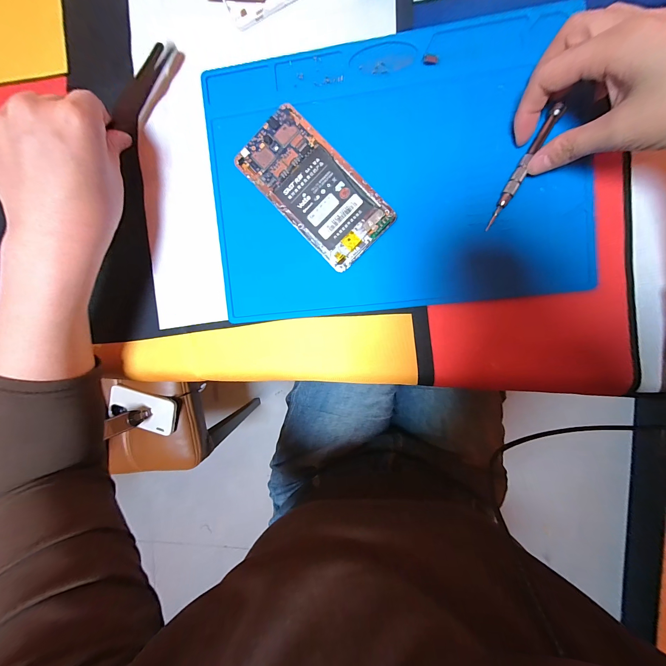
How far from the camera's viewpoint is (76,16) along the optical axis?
10.48 inches

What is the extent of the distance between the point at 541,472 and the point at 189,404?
1116 millimetres

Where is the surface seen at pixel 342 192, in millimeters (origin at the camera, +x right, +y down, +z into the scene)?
(8, -124, 248)

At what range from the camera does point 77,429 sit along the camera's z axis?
24.6 cm

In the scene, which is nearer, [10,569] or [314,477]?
[10,569]

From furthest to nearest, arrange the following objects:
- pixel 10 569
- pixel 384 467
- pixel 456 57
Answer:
pixel 384 467 > pixel 456 57 > pixel 10 569

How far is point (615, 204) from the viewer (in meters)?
0.233

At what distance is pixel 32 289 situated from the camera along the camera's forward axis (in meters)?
0.190

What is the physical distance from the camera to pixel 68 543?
0.611 ft

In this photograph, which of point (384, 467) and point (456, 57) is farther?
point (384, 467)

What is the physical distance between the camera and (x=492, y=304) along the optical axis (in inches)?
9.84

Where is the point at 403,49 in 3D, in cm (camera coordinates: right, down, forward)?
(5.9, -23.9, 23.8)

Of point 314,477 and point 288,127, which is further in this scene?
point 314,477

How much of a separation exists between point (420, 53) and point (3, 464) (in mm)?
469

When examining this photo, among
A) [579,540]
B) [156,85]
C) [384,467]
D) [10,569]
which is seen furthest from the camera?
[579,540]

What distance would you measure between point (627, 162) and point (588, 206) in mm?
47

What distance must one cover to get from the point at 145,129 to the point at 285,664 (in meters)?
0.407

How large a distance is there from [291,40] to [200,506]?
1417 millimetres

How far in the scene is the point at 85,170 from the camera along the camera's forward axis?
19.7 cm

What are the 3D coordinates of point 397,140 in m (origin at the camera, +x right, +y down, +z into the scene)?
(0.058, -0.172, 0.251)

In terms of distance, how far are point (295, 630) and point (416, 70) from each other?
405 mm

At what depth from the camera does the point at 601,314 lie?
24.0cm

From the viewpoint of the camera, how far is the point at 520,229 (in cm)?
23.9
